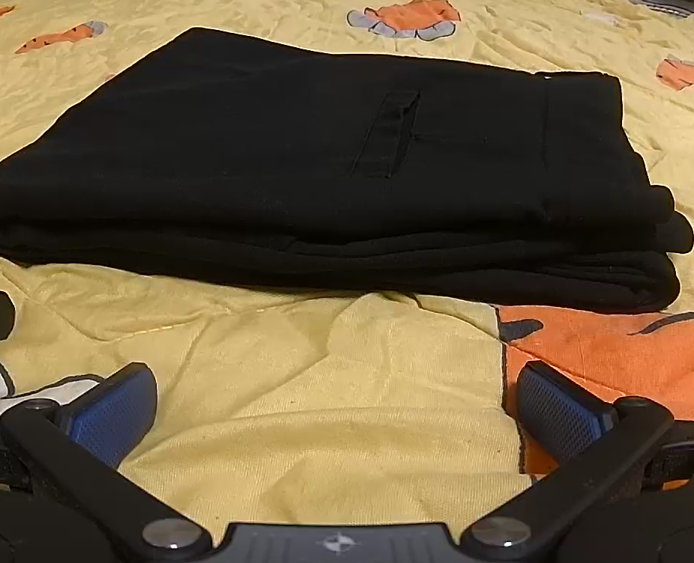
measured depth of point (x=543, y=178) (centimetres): 18.7
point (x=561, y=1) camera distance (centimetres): 68.1
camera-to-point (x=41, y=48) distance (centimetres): 42.0
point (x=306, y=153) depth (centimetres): 21.6
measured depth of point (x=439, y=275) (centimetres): 17.8
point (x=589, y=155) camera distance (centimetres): 21.4
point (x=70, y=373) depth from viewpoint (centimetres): 14.8
